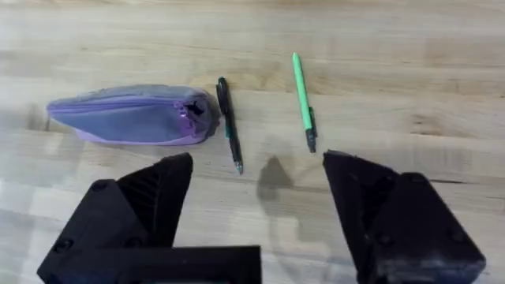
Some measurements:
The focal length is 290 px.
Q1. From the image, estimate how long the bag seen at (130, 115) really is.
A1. Around 22.7 centimetres, longest side.

